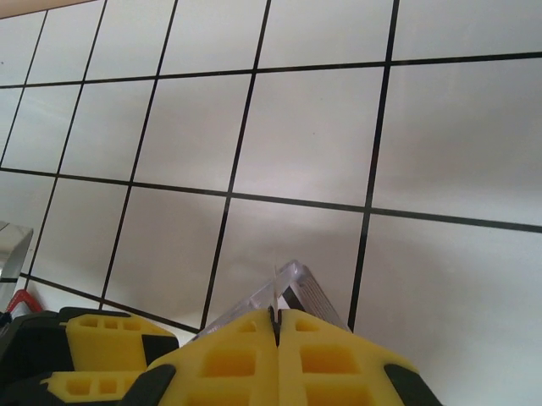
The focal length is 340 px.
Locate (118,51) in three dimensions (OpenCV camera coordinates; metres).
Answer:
(-0.152, -0.155, 0.331)

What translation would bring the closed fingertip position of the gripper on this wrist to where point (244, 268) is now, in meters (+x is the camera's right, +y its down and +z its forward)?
(-0.020, 0.008, 0.138)

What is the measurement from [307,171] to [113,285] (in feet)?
0.604

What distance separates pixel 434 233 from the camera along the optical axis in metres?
0.190

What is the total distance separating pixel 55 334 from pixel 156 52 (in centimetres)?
25.0

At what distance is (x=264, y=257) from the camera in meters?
0.227

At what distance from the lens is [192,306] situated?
0.241 meters

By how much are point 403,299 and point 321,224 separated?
65 mm

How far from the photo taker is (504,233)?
0.177 metres

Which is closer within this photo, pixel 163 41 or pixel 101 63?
pixel 163 41

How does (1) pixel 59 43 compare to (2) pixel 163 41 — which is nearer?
(2) pixel 163 41

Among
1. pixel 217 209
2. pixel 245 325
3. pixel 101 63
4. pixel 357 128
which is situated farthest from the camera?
pixel 101 63

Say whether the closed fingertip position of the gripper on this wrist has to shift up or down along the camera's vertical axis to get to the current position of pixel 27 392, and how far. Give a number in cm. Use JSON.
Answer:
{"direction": "down", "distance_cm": 4.1}

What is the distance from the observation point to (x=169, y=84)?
11.57 inches

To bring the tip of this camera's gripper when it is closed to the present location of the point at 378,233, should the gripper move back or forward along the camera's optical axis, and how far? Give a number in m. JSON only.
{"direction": "forward", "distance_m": 0.109}

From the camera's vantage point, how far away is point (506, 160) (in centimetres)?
18.4

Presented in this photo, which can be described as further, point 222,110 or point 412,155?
point 222,110

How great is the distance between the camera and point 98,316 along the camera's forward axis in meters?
0.197

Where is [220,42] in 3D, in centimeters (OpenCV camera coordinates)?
(-4.2, -13.8, 28.1)

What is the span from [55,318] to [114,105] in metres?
0.209

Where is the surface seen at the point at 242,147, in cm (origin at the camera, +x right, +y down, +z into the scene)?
(-2.1, -4.4, 25.2)

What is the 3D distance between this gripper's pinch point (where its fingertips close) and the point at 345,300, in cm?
11.9

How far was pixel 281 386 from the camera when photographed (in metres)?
0.058

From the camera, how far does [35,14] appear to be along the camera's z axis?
1.326 ft

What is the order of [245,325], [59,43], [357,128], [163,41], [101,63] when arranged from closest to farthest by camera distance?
[245,325] < [357,128] < [163,41] < [101,63] < [59,43]

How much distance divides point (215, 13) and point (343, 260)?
237mm

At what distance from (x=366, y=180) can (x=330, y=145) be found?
0.113ft
